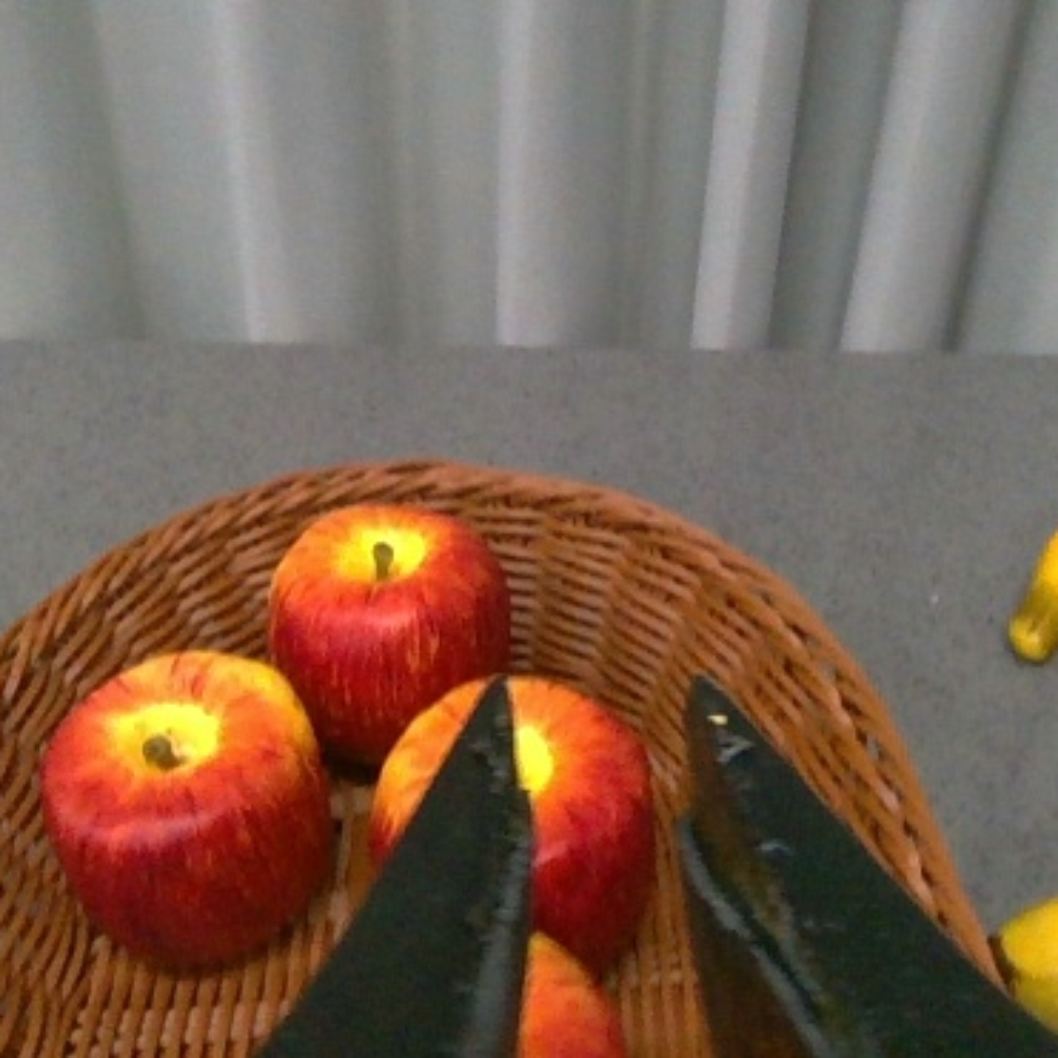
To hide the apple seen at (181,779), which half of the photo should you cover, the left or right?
Left

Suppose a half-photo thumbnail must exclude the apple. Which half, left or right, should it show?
Right

